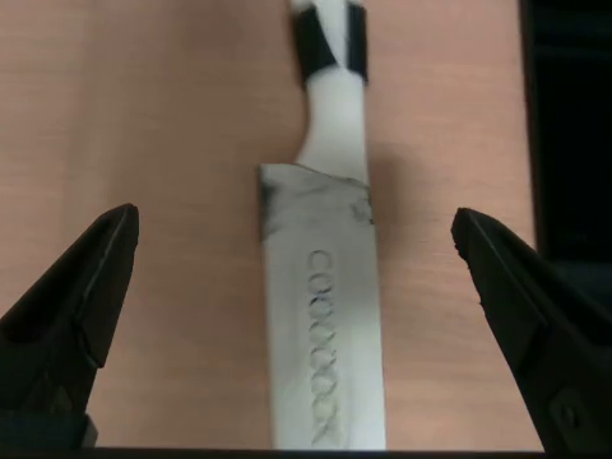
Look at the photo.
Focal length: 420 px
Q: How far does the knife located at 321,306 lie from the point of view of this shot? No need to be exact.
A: The knife located at 321,306 sits about 0.17 m away.
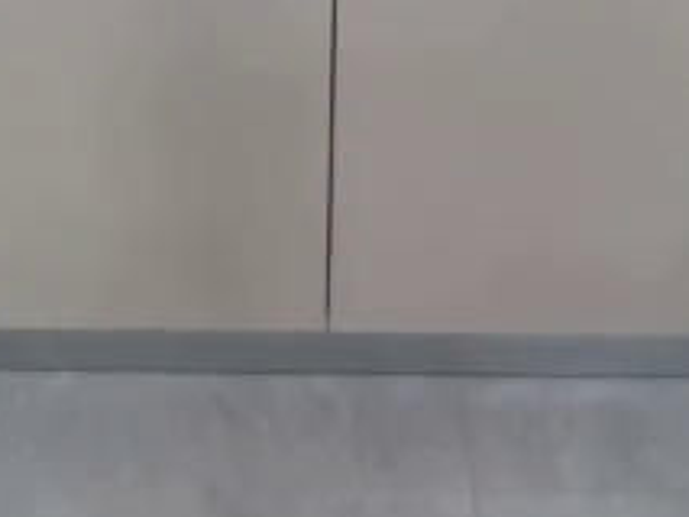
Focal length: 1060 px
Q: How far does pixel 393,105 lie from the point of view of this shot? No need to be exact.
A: Pixel 393,105 sits about 0.73 m away.
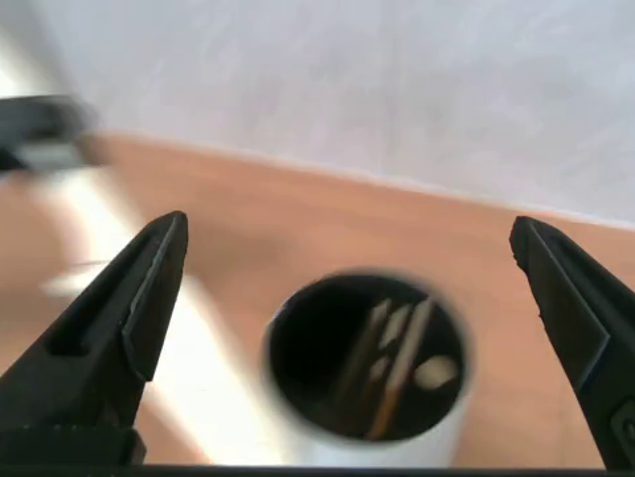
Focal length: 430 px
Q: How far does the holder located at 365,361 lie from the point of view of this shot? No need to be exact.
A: The holder located at 365,361 sits about 0.32 m away.
